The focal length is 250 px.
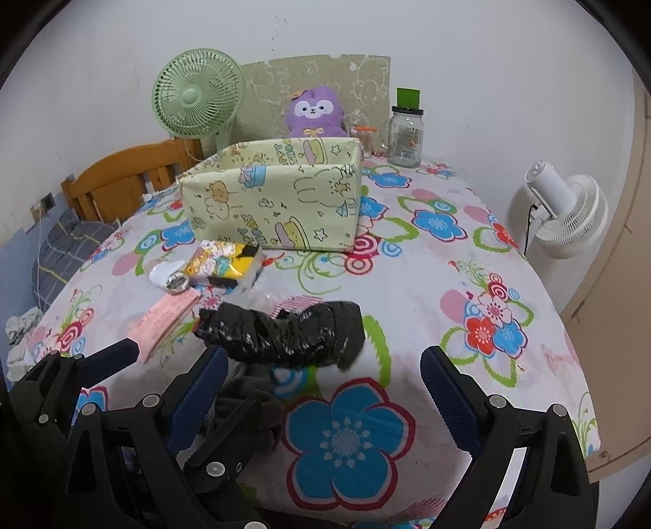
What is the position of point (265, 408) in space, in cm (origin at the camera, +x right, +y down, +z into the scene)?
(-3.2, 7.1, 12.2)

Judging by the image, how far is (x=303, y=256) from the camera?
27.1 cm

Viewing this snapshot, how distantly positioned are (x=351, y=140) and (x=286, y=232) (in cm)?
17.6

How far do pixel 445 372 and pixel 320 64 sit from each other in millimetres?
704

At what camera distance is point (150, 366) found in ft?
0.559

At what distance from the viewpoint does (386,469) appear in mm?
115

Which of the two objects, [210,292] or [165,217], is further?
[165,217]

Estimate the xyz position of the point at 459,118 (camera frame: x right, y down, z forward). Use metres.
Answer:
(0.372, -0.439, 0.508)

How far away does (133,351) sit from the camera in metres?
0.132

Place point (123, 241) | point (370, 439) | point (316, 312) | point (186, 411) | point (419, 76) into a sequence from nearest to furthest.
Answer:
point (186, 411) → point (370, 439) → point (316, 312) → point (123, 241) → point (419, 76)

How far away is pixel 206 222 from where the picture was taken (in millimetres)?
260

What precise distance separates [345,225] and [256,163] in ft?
0.683

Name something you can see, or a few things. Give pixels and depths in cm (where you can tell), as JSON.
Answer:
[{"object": "purple plush", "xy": [315, 112], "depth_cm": 48.4}, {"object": "black crinkled plastic roll", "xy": [285, 334], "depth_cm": 15.6}, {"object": "grey drawstring pouch", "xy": [266, 405], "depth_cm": 12.3}, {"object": "yellow-green fabric box", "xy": [277, 204], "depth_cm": 23.7}, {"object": "green fan", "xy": [195, 96], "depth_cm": 35.5}, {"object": "glass jar", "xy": [405, 136]}]

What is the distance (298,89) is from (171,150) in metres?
0.439

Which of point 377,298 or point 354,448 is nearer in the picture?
point 354,448

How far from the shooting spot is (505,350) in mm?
167

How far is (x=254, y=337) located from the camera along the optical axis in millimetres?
149

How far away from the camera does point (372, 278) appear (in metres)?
0.241
